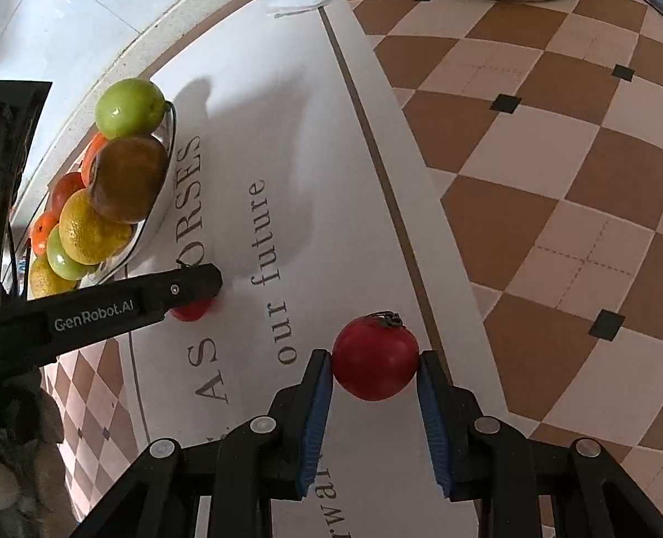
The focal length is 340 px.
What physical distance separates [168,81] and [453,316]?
0.374m

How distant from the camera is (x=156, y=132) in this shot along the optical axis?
0.787 feet

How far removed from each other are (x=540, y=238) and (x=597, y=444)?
0.324 ft

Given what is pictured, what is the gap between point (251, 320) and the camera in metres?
0.190

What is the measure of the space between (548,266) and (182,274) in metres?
0.178

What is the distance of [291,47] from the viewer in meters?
0.229

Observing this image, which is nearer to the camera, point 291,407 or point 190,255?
point 291,407

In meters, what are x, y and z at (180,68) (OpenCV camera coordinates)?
(-0.174, -0.220, 0.306)

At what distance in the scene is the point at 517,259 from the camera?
13.4cm

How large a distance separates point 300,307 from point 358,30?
0.197 m

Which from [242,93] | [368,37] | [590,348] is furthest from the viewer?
[242,93]

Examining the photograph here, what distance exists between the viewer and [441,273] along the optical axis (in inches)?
5.85

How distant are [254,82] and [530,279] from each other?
0.238 metres

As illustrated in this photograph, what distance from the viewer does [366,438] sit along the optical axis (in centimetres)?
14.9

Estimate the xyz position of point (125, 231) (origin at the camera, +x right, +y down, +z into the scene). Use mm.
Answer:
(-169, -30, 241)

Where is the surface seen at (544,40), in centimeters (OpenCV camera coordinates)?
(12.4, -14.2, 14.3)

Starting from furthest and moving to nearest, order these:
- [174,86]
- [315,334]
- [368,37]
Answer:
[174,86] → [368,37] → [315,334]

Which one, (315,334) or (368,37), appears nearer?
(315,334)

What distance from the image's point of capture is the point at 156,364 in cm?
22.3

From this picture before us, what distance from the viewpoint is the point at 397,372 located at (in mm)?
112

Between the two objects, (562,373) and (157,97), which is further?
(157,97)

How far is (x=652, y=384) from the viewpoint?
0.307ft

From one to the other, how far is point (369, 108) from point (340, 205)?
0.063m
